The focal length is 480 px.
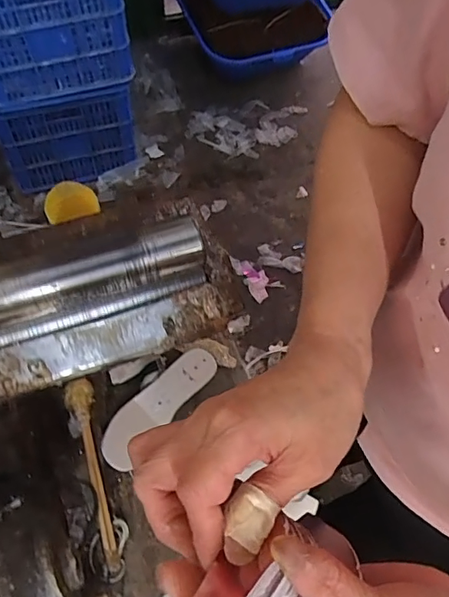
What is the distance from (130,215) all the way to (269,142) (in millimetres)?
1505

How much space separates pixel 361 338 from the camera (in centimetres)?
24.2

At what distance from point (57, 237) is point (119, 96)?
1197mm

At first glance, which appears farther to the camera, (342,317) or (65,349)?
(65,349)

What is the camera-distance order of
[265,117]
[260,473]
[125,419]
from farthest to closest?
[265,117] → [125,419] → [260,473]

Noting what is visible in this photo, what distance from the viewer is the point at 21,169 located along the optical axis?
4.858 feet

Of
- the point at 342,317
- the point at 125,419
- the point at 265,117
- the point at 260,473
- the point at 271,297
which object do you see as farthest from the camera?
the point at 265,117

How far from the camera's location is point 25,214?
59.96 inches

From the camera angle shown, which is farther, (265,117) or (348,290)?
(265,117)

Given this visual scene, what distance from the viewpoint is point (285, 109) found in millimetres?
1902

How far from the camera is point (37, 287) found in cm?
29.5

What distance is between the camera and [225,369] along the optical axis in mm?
536

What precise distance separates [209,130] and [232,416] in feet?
5.553

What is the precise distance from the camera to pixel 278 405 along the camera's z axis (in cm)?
20.7

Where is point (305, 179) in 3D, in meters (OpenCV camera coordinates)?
(0.272, -0.387, 1.677)

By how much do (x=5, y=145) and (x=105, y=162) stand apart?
0.302m

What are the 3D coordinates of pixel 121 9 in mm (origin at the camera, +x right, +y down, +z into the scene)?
(-254, -695, 1248)

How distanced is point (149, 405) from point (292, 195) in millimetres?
1258

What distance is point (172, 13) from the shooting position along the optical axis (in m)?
2.126

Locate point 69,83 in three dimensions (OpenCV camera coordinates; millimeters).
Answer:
(-411, -556, 1326)

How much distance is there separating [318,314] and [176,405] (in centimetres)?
29.7

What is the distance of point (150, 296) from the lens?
34.6 centimetres

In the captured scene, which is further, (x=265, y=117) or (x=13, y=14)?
(x=265, y=117)
